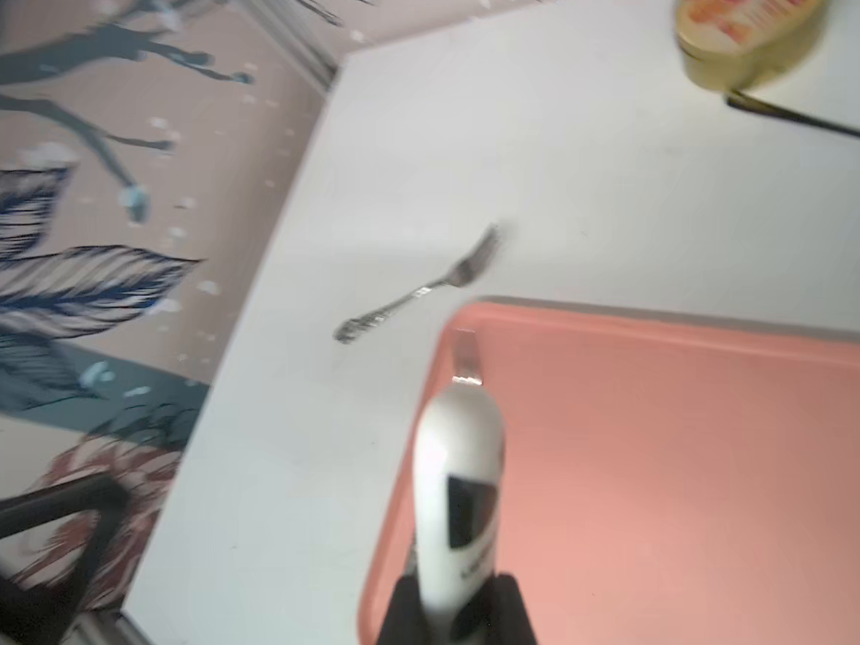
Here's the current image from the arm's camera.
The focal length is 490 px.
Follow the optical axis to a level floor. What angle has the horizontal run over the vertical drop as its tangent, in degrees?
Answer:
41 deg
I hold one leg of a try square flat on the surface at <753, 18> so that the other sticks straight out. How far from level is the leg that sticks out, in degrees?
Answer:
87 deg
